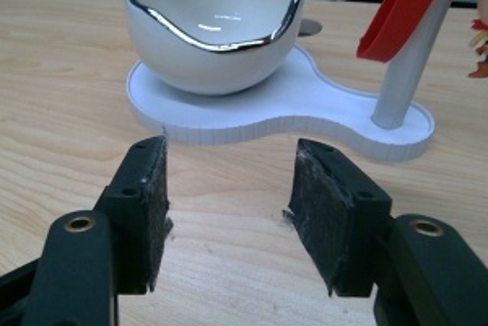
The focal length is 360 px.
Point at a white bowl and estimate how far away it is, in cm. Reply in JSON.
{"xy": [215, 10], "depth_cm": 31.4}
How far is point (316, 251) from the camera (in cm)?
9.0
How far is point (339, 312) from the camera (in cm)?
16.9
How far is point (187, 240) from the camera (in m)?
0.21
